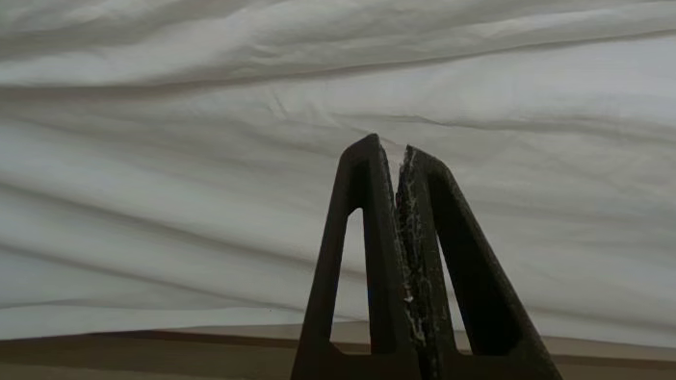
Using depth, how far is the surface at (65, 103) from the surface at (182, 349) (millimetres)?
I get 563 millimeters.
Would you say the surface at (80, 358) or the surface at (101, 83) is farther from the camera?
The surface at (80, 358), I'd say.
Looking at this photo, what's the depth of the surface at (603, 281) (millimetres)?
410 millimeters.
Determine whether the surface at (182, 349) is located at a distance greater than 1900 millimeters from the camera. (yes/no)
No
